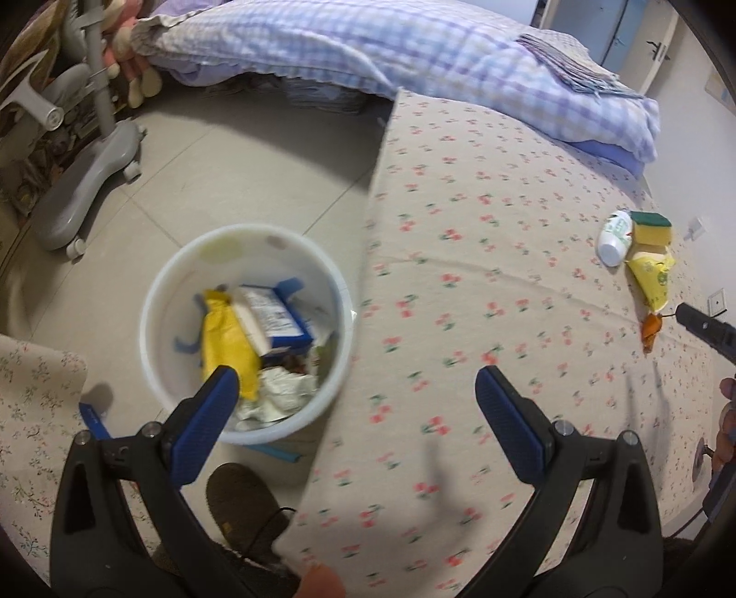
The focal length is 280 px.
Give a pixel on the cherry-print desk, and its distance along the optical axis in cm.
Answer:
[483, 285], 21.2 cm

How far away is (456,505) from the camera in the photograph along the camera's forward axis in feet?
0.46

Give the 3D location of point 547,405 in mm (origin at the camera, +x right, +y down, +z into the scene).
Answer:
(148, 90, 170)

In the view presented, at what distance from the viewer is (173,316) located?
23.1 cm

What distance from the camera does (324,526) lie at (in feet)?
0.46

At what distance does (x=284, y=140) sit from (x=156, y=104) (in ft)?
3.03

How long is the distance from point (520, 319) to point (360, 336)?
0.421 ft

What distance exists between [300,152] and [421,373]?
72.2 cm

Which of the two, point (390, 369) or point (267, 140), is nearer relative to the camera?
point (390, 369)

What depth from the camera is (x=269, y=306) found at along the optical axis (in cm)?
28.6

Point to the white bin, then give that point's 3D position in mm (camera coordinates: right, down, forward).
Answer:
(160, 294), at (-173, 4, 206)

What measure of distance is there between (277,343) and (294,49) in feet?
2.08

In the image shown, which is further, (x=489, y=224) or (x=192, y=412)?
(x=489, y=224)

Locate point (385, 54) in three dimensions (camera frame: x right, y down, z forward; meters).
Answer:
(0.054, -0.447, 0.400)

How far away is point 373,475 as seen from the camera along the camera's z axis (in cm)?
15.6

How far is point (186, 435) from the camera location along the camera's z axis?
6.2 cm

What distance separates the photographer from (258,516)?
0.30 meters

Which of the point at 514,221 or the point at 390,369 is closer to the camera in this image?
the point at 390,369

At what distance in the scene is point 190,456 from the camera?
0.203 feet
